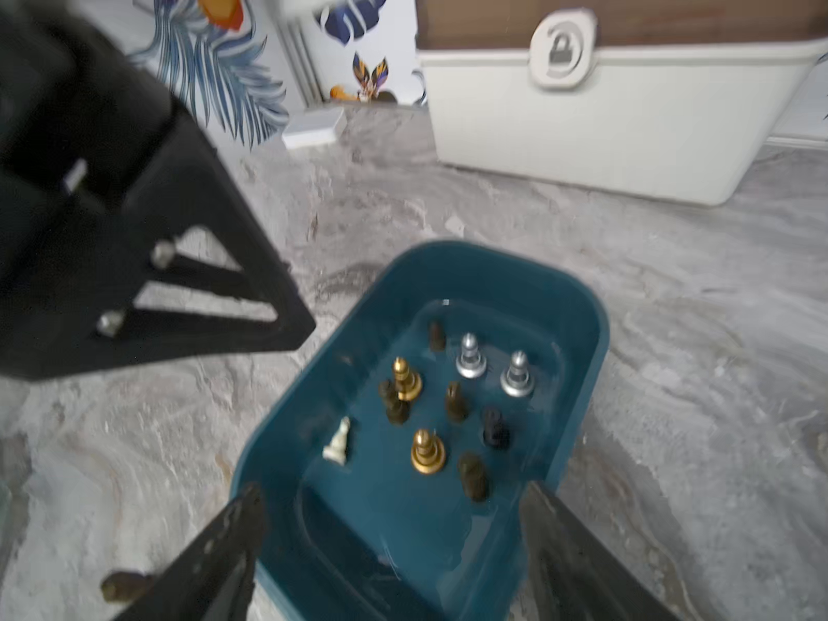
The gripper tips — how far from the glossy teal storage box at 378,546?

About 161 mm

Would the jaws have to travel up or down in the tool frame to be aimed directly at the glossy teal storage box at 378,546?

Down

